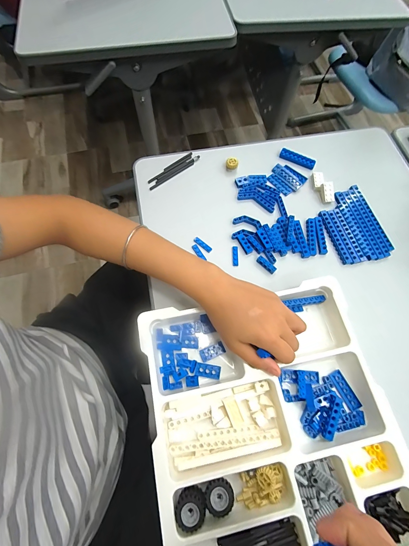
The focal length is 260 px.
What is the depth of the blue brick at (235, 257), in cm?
38.6
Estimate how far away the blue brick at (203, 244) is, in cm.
39.2
